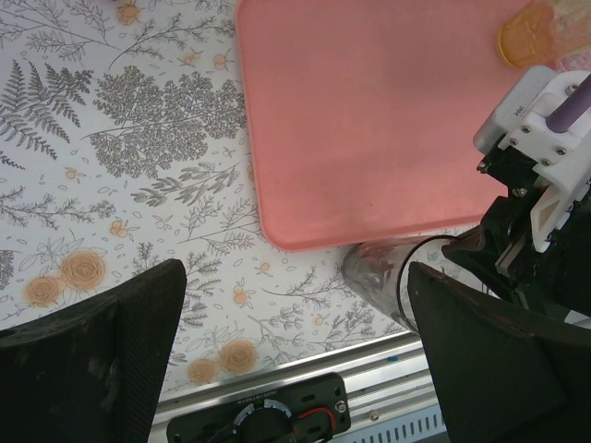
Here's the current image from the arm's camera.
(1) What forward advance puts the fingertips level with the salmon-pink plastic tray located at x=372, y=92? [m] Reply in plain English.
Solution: Counting only the direction the gripper points, the salmon-pink plastic tray located at x=372, y=92 is ahead of the jaw tips by 0.283 m.
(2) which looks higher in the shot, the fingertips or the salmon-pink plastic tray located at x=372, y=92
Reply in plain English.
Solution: In the shot, the salmon-pink plastic tray located at x=372, y=92 appears higher than the fingertips.
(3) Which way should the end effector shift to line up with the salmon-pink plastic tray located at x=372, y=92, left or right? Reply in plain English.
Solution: Relative to the gripper, the salmon-pink plastic tray located at x=372, y=92 is on the right.
